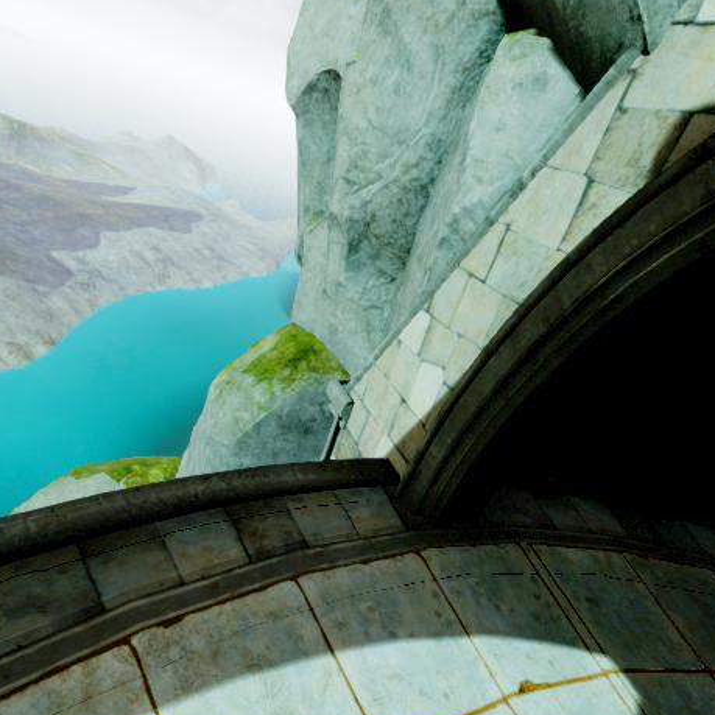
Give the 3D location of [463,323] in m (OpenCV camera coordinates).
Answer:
(0.80, -0.26, 3.73)

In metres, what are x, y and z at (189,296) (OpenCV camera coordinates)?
(-15.41, -5.60, 46.03)

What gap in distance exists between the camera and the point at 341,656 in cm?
278

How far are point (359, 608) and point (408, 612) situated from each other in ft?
1.10

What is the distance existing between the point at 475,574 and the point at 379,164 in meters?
3.80

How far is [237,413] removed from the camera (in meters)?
5.93

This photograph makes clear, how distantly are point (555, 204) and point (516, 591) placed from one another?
270 cm

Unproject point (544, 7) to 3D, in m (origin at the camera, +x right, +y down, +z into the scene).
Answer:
(1.18, -2.21, 3.13)

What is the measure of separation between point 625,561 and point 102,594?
13.4 ft

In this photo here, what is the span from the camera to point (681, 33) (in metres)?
2.46

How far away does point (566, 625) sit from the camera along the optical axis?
346cm

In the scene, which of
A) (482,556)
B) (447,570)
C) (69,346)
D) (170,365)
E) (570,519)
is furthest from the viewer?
(170,365)

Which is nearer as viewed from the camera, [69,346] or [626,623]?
[626,623]

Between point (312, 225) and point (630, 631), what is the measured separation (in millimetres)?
5638

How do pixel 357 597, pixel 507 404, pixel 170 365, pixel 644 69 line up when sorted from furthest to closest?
1. pixel 170 365
2. pixel 507 404
3. pixel 357 597
4. pixel 644 69

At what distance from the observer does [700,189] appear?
7.50 ft

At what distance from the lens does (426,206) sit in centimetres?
480

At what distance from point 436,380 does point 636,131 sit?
82.4 inches

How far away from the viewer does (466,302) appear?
371 cm

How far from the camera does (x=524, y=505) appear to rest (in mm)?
4609

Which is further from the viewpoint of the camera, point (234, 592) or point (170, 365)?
point (170, 365)

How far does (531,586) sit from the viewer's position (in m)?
3.70

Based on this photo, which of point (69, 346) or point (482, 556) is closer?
point (482, 556)
